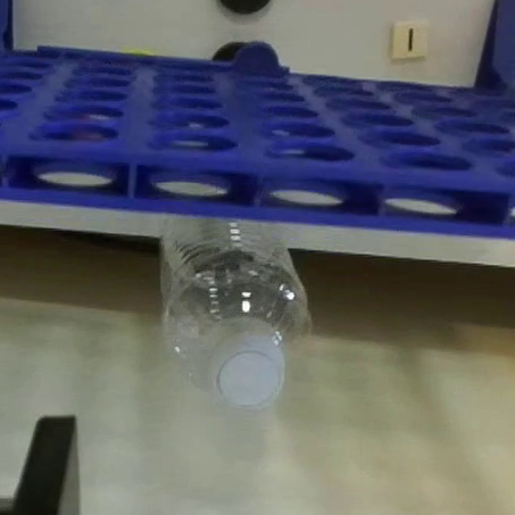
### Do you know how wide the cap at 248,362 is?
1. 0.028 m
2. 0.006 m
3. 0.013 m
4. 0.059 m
1

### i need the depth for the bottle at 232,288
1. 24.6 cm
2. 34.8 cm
2

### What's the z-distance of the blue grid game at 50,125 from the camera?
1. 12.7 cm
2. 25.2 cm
2

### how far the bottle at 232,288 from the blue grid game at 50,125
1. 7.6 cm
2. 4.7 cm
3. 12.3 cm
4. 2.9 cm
3

